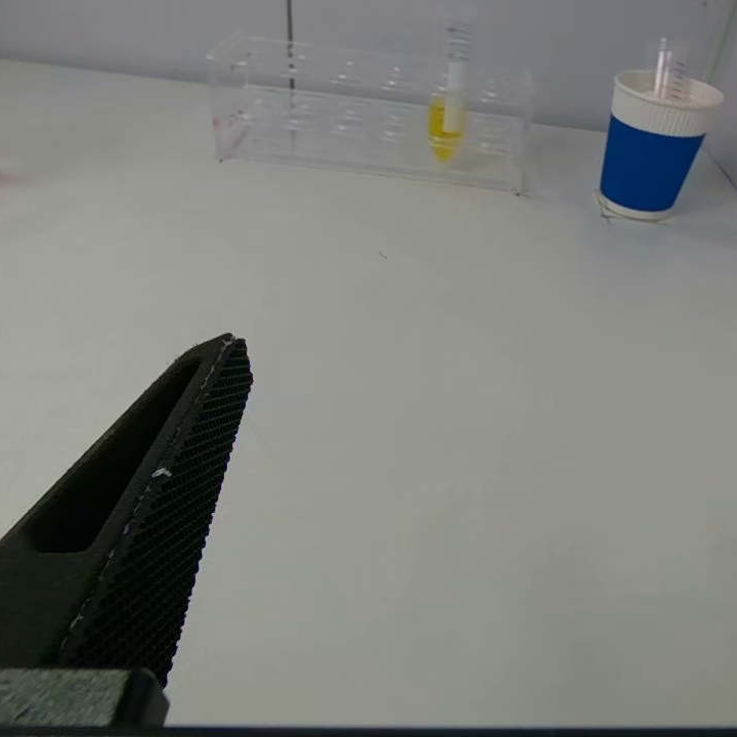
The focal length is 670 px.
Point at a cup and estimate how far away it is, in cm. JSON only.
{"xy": [660, 126], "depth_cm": 45.6}
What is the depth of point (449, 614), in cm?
23.5
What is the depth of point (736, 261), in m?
0.47
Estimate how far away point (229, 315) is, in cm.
35.5
